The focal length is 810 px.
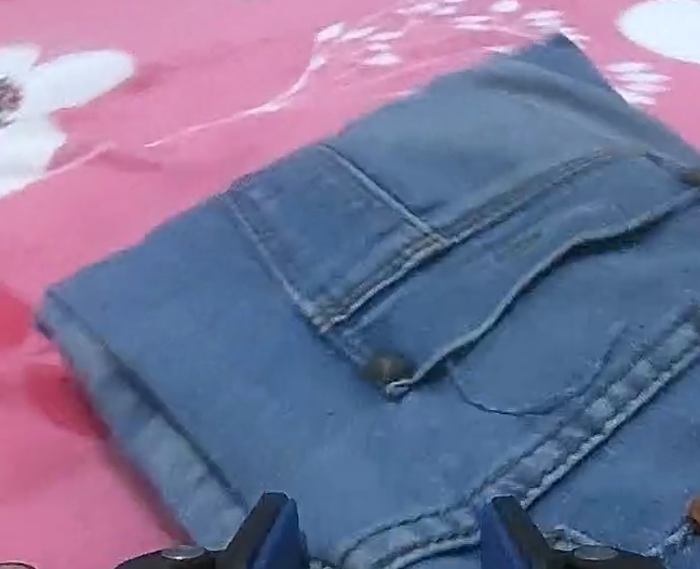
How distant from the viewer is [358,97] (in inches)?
16.69

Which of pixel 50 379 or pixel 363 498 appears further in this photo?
pixel 50 379

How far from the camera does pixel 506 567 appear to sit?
0.113 meters

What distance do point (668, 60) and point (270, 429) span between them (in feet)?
1.181

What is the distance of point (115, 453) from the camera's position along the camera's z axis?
9.72 inches

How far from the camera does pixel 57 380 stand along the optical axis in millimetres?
275

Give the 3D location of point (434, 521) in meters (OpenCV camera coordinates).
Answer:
(0.018, 0.049, 0.164)

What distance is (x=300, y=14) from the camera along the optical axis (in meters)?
0.538

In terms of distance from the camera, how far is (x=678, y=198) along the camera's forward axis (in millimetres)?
234

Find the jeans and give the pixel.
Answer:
(495, 292)

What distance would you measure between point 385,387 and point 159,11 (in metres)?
0.487

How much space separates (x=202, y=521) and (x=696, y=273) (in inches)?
5.85

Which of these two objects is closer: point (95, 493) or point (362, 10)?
point (95, 493)

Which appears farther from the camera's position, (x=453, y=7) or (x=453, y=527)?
(x=453, y=7)

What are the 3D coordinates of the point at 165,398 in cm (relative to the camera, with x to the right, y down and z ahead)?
(-4.6, 2.8, 19.6)

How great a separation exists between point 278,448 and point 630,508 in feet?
0.263

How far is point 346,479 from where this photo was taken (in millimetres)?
175

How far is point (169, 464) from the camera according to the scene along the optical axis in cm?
18.9
